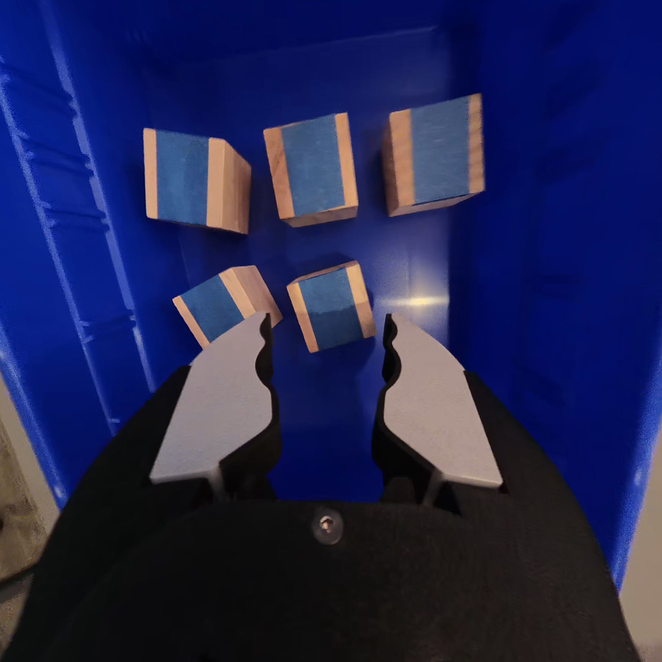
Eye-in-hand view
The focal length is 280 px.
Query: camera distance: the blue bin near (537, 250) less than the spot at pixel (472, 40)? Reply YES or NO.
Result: YES.
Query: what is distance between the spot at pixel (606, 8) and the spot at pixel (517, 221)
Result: About 66 mm.
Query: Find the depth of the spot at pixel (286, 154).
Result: About 129 mm.
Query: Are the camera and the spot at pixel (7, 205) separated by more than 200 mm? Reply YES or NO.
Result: NO.
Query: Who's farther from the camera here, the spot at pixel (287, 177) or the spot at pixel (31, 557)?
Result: The spot at pixel (31, 557).
